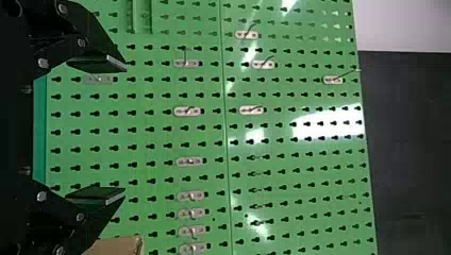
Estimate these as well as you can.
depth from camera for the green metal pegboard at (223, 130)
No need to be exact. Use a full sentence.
The estimated depth of the green metal pegboard at (223, 130) from the camera is 79 centimetres.
